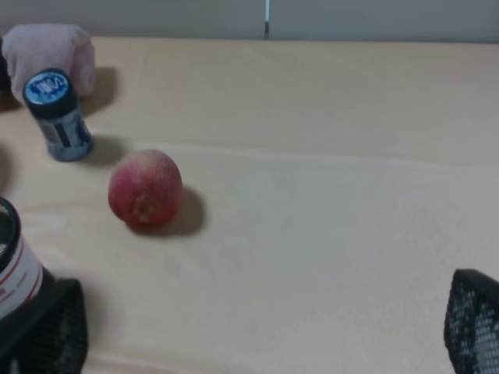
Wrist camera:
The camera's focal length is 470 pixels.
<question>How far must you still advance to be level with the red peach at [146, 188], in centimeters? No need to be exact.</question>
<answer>28 cm.</answer>
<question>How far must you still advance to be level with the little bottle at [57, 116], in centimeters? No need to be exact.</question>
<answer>36 cm.</answer>
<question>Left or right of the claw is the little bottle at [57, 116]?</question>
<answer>Left.</answer>
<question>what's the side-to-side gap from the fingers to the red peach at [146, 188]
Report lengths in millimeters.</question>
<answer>93 mm left.</answer>
